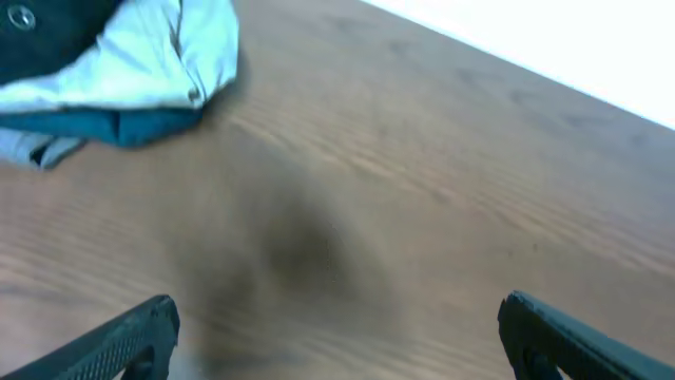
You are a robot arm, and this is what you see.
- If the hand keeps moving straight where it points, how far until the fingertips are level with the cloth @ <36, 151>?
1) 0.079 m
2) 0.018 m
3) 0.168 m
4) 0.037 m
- 3
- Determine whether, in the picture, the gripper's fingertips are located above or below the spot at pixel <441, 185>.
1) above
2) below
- 2
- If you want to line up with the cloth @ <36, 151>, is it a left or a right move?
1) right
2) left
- 2
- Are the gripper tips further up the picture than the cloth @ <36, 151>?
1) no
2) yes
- 1
